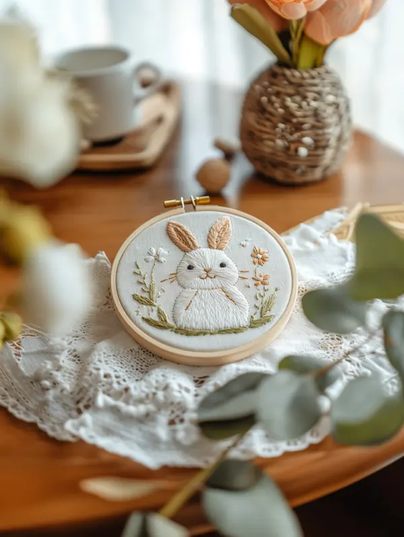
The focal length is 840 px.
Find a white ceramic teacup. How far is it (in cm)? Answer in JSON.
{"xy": [108, 87], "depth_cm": 89.2}
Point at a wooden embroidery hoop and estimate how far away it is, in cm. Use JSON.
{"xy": [202, 355], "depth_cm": 65.2}
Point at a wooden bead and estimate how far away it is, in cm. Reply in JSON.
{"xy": [214, 174], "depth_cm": 87.6}
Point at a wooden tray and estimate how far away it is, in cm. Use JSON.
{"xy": [141, 136], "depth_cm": 98.4}
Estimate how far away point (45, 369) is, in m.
0.66
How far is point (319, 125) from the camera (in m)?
0.84
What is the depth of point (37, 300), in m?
0.42
